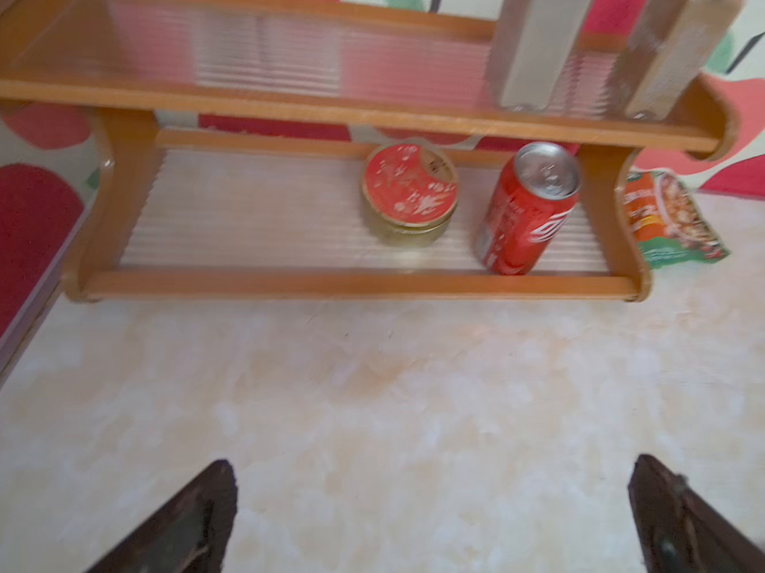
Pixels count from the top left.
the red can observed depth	290 mm.
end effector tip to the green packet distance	424 mm.
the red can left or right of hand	Right.
